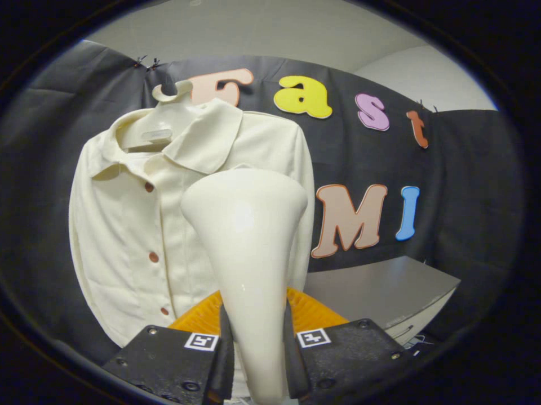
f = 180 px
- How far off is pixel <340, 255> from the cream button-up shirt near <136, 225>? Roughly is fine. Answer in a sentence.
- The segment joining the cream button-up shirt near <136, 225> and pixel <340, 255> has a length of 641 mm.
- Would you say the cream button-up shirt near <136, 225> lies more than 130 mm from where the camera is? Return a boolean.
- true
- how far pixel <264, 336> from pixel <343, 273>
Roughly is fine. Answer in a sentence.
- In the real scene, pixel <264, 336> and pixel <343, 273> are separated by 431 mm, point to point.
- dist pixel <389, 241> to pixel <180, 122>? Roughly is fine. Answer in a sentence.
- The direct distance between pixel <389, 241> and pixel <180, 122> works out to 829 mm.
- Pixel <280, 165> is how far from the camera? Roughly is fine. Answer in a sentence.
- Seen from the camera, pixel <280, 165> lies at a depth of 222 mm.
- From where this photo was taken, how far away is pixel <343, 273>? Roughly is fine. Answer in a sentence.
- From where the picture was taken, pixel <343, 273> is about 436 mm away.
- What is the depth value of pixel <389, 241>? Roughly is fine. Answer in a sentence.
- In camera coordinates, pixel <389, 241> has a depth of 638 mm.
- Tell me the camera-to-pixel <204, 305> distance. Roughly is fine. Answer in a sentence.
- Relative to the camera, pixel <204, 305> sits at a depth of 95 mm.
